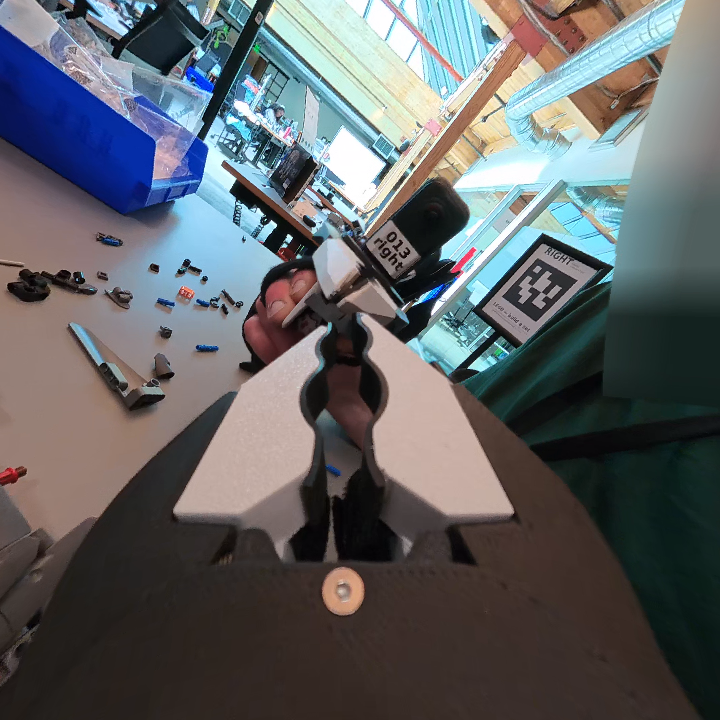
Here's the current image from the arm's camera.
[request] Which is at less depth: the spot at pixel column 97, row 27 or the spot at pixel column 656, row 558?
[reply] the spot at pixel column 656, row 558
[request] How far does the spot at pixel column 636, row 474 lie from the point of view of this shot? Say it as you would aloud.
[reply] two hundred fifteen millimetres
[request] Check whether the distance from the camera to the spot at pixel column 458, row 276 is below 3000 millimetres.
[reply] no
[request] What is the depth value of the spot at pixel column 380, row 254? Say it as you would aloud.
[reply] two hundred eighty-seven millimetres
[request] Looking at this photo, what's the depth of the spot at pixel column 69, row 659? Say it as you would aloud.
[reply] forty-five millimetres
